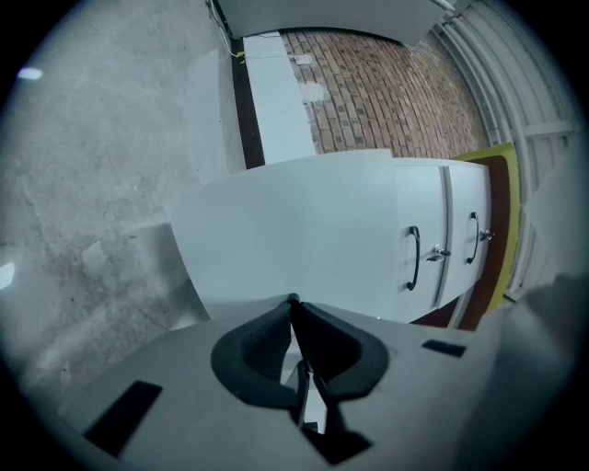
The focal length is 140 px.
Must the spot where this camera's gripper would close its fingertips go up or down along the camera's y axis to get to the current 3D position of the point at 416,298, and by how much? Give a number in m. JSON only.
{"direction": "down", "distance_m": 0.071}

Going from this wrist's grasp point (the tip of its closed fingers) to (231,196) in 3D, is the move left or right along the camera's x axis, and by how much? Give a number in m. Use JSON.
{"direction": "left", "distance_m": 0.057}

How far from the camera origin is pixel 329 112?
0.600 meters

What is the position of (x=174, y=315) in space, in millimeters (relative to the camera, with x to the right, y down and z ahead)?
(-165, 113, 142)

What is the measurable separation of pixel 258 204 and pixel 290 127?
28.05 inches

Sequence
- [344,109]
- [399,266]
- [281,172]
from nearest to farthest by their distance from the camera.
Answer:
[281,172], [399,266], [344,109]

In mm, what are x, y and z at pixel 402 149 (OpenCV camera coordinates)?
(651, -511, 628)

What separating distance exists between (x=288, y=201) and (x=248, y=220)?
0.115ft

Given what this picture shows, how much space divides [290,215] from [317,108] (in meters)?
0.844

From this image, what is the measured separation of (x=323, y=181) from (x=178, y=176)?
25.5 centimetres

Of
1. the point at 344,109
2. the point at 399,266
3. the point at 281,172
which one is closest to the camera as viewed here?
the point at 281,172

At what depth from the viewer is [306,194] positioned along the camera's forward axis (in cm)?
10.5

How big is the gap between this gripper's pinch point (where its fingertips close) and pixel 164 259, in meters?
0.189

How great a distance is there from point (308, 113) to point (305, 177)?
78.8 cm

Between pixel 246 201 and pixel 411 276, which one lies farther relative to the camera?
pixel 411 276

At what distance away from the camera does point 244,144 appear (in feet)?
1.933

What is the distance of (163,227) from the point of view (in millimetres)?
157

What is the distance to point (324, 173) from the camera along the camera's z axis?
0.103m

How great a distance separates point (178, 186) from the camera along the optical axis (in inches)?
7.72

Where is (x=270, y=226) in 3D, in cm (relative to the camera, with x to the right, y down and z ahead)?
(-1.8, -0.6, 10.7)

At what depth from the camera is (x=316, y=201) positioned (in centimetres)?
10.6

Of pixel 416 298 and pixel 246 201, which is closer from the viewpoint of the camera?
pixel 246 201

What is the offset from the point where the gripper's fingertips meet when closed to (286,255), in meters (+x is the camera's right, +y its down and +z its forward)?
(-0.013, -0.037, 0.001)

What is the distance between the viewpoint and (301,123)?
0.600m

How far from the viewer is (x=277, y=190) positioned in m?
0.103

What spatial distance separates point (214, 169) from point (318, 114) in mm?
643
